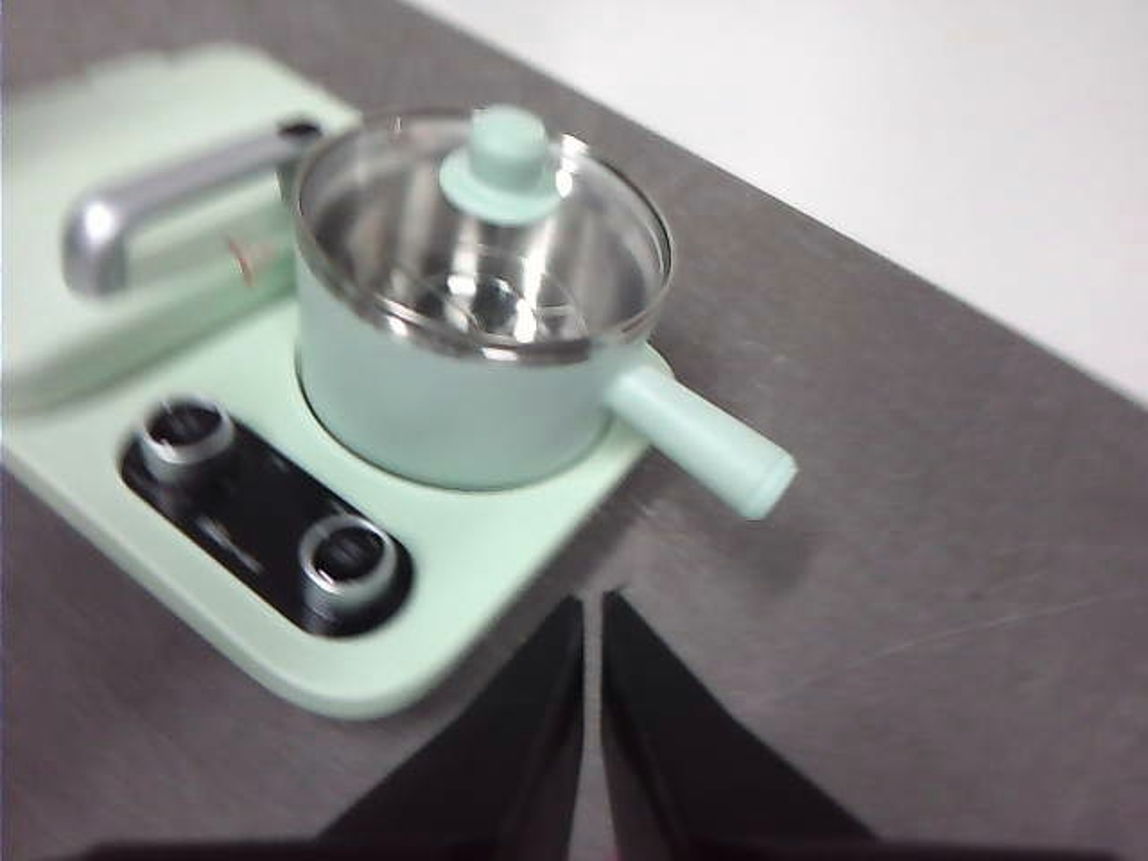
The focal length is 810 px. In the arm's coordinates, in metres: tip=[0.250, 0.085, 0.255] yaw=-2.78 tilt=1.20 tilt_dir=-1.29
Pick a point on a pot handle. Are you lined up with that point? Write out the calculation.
Pot handle: at (704, 443)
Going straight down, the gripper lands: below the image
Gap right in the image ≈ 0.070 m
Gap up in the image ≈ 0.162 m
Image right, in the arm's axes = (cos(yaw), sin(yaw)) = (cos(-2.78), sin(-2.78)) = (-0.935, -0.354)
Image up, in the arm's axes = (-sin(yaw), cos(yaw)) = (0.354, -0.935)
Move = gap right × image right + gap up × image up = 0.070 × (-0.935, -0.354) + 0.162 × (0.354, -0.935) = (-0.008, -0.176) m
Target = tip + move = (0.250, 0.085) + (-0.008, -0.176) = (0.242, -0.091) m
Length of the move = √((-0.008)² + (-0.176)²) = 0.176 m
Lined up (within 0.02 m)? 0.176 ≥ 0.02, so no
